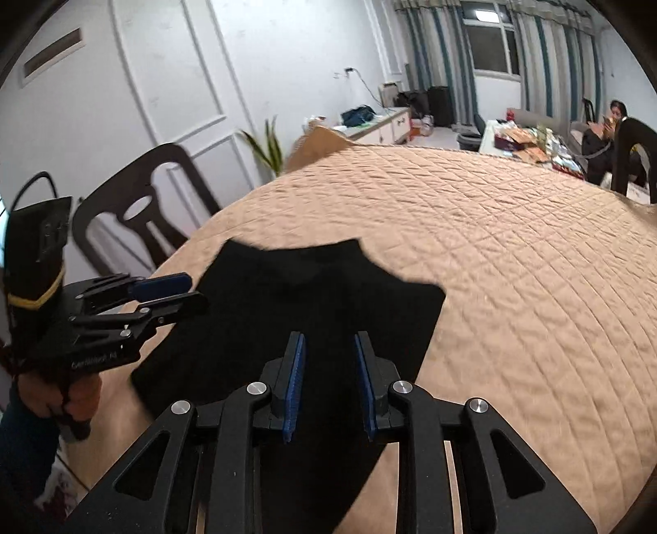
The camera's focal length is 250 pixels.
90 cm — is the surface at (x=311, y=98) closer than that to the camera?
No
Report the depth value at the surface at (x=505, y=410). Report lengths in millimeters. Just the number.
111
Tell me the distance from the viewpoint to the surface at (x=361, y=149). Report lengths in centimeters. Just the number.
48.7
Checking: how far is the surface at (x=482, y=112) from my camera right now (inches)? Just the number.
104.5
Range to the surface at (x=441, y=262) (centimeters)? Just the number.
21.2
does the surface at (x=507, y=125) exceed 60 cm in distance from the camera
Yes
